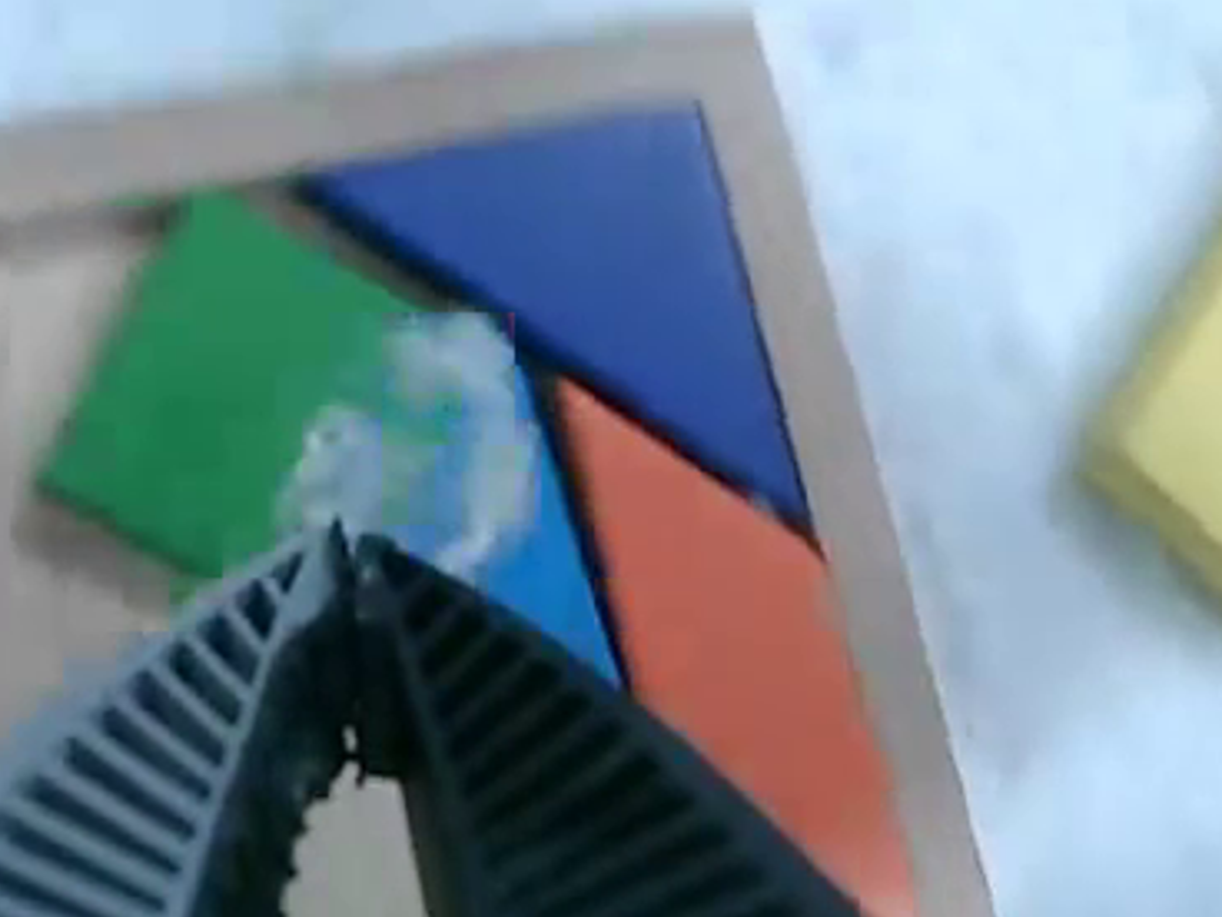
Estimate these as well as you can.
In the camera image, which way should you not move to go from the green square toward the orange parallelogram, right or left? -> Left.
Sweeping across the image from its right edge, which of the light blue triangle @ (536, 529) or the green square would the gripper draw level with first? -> The light blue triangle.
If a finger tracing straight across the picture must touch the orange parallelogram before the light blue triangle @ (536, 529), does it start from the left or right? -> Right.
